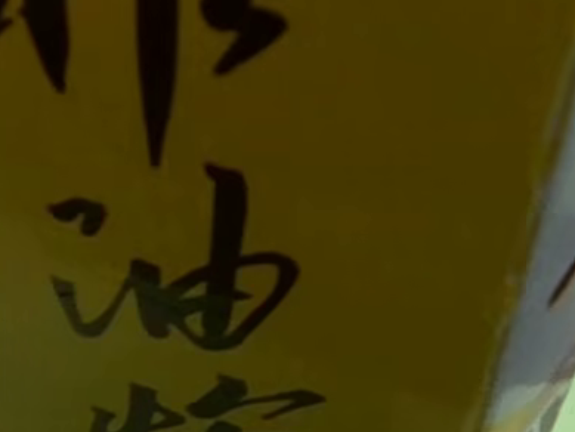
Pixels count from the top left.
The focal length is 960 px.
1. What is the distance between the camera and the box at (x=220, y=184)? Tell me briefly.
4.8 cm.
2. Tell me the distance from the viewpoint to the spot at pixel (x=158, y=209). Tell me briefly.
Around 5.1 cm.
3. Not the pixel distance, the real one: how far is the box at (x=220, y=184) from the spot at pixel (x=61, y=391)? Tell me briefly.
About 2.8 cm apart.
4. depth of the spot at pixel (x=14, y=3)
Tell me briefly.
About 4.1 cm.
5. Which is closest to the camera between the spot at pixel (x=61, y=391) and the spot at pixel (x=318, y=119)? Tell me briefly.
Closer: the spot at pixel (x=318, y=119)
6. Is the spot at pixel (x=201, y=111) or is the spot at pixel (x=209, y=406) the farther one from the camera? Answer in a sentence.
I'd go with the spot at pixel (x=209, y=406).
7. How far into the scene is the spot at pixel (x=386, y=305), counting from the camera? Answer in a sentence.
The spot at pixel (x=386, y=305) sits about 5.5 cm away.
